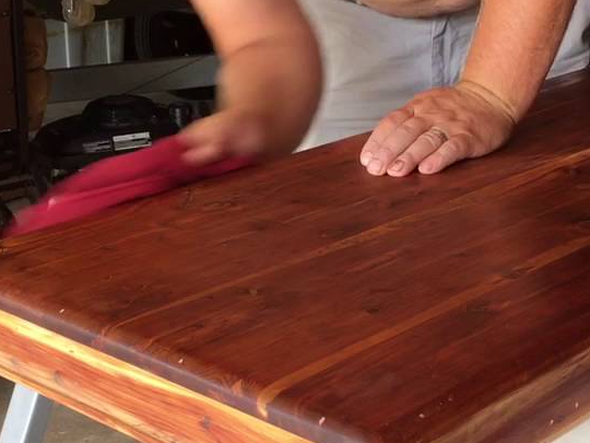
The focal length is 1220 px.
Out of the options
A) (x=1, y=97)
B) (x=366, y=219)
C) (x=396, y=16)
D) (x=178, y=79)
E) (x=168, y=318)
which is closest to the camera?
(x=168, y=318)

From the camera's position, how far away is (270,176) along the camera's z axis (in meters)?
1.13

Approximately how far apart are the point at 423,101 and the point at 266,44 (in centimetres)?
29

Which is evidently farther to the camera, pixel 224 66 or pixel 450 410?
pixel 224 66

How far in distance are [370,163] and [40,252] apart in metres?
0.33

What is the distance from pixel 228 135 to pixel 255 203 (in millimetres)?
163

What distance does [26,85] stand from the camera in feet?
10.3

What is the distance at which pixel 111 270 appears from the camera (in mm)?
903

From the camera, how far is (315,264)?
0.90 meters

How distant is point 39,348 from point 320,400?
25cm

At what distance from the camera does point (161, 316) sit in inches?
31.9

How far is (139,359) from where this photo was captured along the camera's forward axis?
767 mm

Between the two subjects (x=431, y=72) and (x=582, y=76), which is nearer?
(x=582, y=76)

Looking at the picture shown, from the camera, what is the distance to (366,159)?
1142 millimetres

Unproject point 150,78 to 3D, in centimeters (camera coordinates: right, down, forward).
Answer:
(-45, -45, 394)

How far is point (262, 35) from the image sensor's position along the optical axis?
144 centimetres

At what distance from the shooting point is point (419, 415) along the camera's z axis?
0.66 m

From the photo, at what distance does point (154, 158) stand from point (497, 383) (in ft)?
1.62

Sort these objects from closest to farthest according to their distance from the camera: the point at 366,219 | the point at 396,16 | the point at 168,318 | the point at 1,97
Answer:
1. the point at 168,318
2. the point at 366,219
3. the point at 396,16
4. the point at 1,97

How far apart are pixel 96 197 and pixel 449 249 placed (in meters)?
0.32

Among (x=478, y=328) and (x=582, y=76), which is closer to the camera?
(x=478, y=328)

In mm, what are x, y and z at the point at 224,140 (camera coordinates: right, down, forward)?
(-67, -77, 1188)

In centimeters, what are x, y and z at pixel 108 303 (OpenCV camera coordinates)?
(-12, 6, 84)
